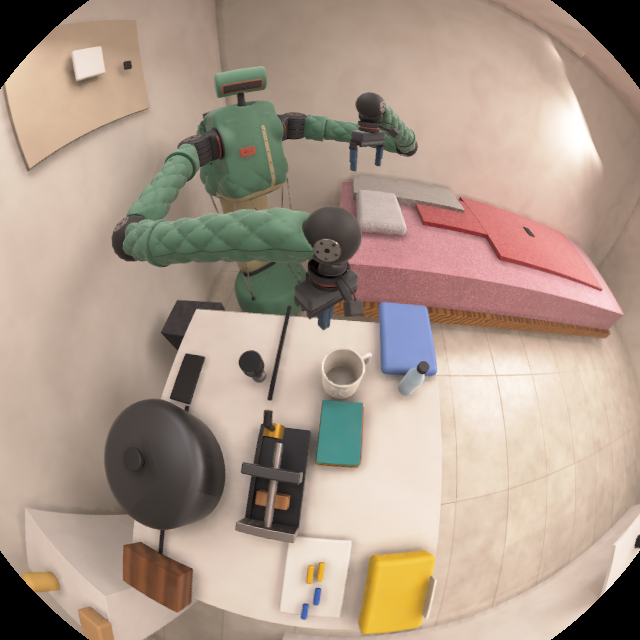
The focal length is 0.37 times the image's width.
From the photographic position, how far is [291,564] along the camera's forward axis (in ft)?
0.967

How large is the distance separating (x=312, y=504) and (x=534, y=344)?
212.1 centimetres

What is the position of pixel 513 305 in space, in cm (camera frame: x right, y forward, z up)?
(137.4, 129.7, 10.3)

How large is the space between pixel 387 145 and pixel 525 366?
179.0 cm

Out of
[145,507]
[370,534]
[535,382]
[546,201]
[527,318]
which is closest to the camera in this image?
[145,507]

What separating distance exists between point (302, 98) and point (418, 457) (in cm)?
228.3

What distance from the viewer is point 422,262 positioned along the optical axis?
125.3 cm

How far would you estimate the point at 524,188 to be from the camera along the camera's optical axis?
1.513m

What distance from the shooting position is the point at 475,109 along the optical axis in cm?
109.9

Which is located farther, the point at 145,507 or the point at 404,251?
the point at 404,251

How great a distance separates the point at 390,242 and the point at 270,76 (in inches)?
66.26

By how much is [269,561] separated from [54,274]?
1.132 m

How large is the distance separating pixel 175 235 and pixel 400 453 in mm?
621

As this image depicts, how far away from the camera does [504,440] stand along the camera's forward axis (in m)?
1.050

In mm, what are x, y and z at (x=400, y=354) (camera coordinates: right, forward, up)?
(198, 559, -85)

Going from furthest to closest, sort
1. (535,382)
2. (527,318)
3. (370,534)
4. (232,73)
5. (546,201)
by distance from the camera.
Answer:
1. (546,201)
2. (527,318)
3. (535,382)
4. (232,73)
5. (370,534)

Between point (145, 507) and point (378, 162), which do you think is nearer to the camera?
point (145, 507)

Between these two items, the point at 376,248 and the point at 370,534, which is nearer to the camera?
the point at 370,534

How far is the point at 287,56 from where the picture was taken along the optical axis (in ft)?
3.255

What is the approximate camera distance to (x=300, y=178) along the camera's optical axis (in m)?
1.951

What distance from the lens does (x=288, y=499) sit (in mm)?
359

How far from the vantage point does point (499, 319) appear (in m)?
1.374

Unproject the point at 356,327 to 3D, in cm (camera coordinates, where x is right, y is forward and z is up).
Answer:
(10.0, 64.4, -2.0)
